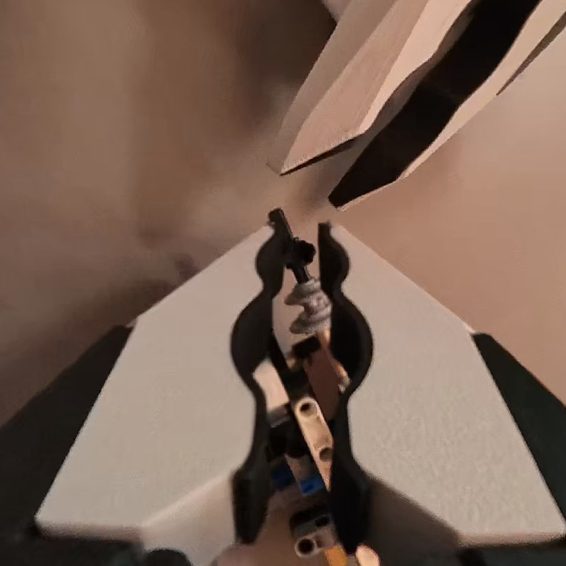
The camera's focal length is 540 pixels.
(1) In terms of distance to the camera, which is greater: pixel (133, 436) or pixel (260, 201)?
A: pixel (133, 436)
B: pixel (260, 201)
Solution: B
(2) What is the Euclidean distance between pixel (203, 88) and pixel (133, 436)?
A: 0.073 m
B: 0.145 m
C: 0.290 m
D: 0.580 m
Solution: B
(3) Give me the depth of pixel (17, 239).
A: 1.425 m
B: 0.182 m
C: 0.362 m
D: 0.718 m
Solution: B
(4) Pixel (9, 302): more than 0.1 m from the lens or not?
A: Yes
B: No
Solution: A
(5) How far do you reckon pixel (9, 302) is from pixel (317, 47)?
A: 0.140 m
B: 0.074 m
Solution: A
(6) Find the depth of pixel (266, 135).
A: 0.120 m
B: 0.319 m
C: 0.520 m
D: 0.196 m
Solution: D
